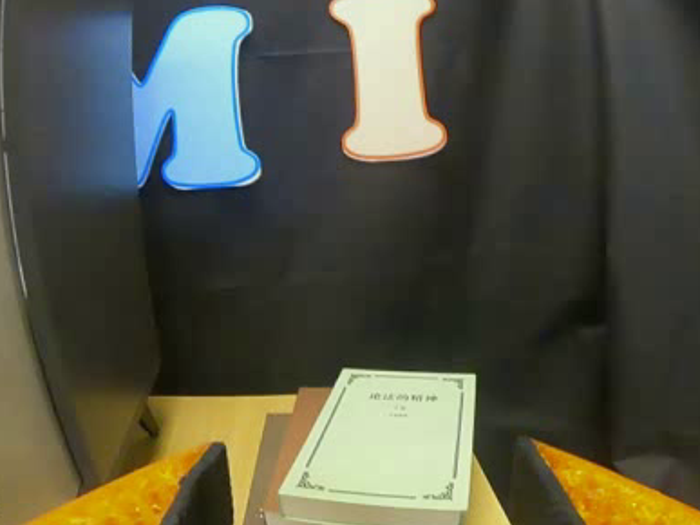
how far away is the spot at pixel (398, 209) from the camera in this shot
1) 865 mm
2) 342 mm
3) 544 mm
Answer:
1
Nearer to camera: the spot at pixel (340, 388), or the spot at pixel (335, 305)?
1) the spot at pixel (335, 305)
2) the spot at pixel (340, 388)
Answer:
2
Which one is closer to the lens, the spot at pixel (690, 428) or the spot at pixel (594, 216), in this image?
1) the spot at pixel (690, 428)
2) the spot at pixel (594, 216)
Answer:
1
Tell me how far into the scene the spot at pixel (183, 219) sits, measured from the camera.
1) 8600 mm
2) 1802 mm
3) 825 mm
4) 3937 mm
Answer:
3
